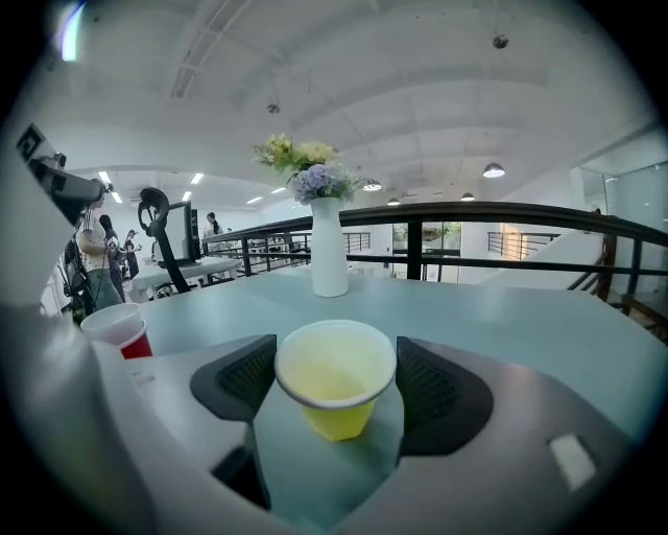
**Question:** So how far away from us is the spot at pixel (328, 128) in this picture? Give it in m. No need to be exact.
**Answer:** 3.2

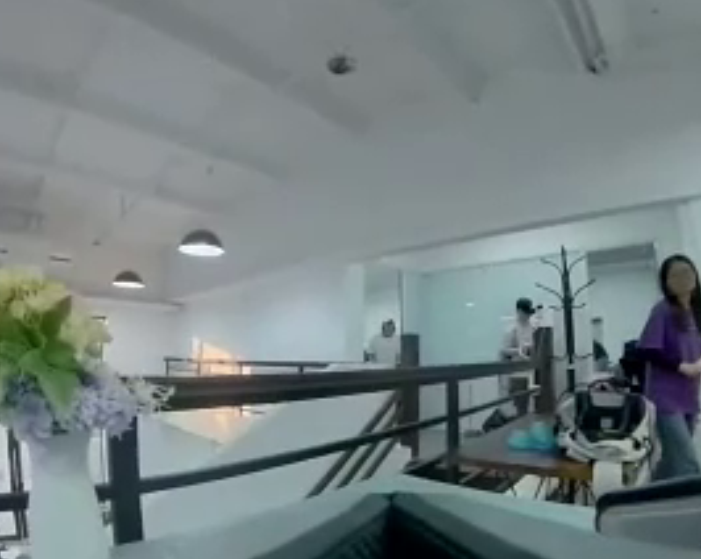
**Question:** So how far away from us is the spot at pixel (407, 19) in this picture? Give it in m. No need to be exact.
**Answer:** 2.8

